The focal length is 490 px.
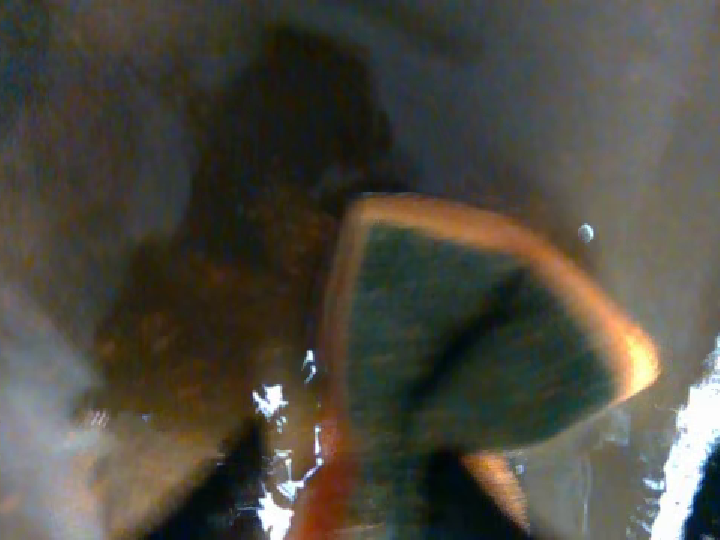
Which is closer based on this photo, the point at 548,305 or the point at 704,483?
the point at 548,305

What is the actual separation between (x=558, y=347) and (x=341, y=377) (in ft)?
0.13

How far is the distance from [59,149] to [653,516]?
15.8 centimetres

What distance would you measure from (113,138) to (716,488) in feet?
0.51

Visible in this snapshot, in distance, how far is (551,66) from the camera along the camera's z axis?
88 mm

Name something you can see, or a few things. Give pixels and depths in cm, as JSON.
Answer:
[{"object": "sponge", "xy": [488, 345], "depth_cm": 8.8}]

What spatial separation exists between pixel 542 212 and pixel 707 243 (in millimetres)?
39

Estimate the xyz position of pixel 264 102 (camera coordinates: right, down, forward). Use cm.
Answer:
(-1.6, -2.8, 8.1)

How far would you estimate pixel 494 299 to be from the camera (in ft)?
0.28

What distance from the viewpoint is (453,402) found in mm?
89

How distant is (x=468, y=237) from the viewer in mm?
85

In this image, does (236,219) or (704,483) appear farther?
(704,483)

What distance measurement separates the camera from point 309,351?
3.64 inches

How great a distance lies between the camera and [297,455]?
0.10 meters

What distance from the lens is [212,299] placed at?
8.8cm

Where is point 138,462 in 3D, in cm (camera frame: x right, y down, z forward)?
(-4.5, 3.9, 9.6)

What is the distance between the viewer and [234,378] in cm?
9.3

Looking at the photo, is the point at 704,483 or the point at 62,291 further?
the point at 704,483
